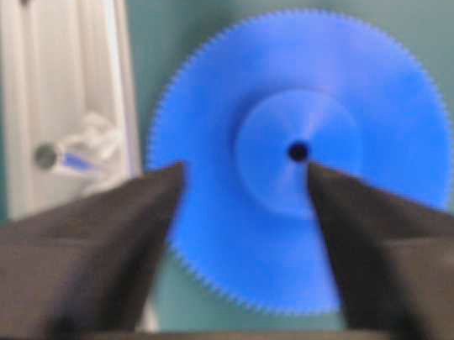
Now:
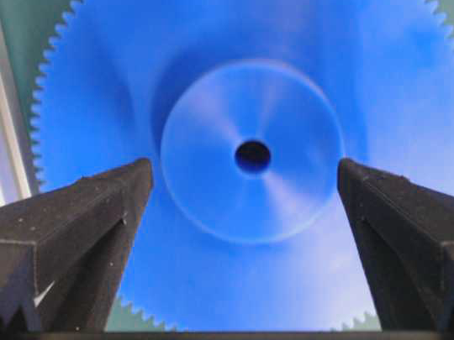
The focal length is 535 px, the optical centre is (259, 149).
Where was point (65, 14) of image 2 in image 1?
[185, 61]
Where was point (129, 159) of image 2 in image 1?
[216, 152]
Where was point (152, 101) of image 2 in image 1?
[235, 114]
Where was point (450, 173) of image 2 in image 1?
[440, 170]
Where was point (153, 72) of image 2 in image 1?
[237, 96]
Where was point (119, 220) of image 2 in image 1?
on the gripper
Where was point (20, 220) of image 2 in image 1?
on the gripper
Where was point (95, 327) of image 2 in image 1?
on the gripper
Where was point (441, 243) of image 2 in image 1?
on the gripper
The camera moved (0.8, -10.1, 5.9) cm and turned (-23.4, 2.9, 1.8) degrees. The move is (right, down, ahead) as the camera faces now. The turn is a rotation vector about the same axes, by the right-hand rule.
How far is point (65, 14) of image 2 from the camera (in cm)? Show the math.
In image 1: (185, 61)
Lens distortion: small
Corrected for the turn = (185, 61) rotated by (23.4, -2.9, -1.8) degrees = (134, -194)
Shift in y = -194 - 14 = -208 px
Pixels from centre = -194 - 149 = -343 px
Depth = (focal length · move down - pixels from centre · move ahead) / shift = (535 · (-10.1) - (-343) · 5.9) / (-208) = (-5403.5 - (-2023.7)) / (-208) = -3379.8 / (-208) = 16.2 cm
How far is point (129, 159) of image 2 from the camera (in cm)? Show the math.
In image 1: (216, 152)
Lens distortion: small
Corrected for the turn = (216, 152) rotated by (23.4, -2.9, -1.8) degrees = (180, -78)
Shift in y = -78 - 159 = -237 px
Pixels from centre = -78 - 149 = -227 px
Depth = (focal length · move down - pixels from centre · move ahead) / shift = (535 · (-10.1) - (-227) · 5.9) / (-237) = (-5403.5 - (-1339.3)) / (-237) = -4064.2 / (-237) = 17.1 cm
